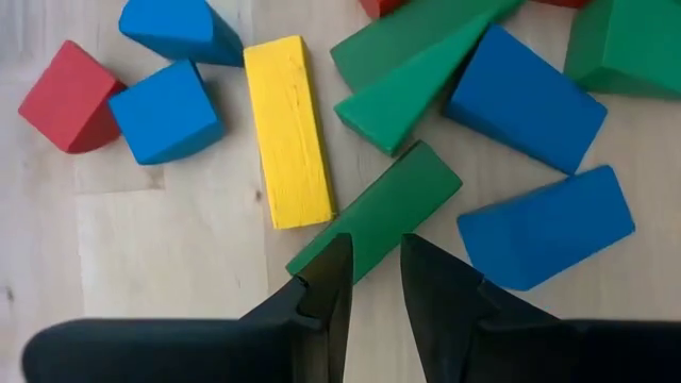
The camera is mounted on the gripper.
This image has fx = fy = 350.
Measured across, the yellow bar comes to 1 inch.
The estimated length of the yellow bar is 3 inches.
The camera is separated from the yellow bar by 5 inches.
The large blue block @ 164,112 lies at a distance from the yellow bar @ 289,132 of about 2 inches.
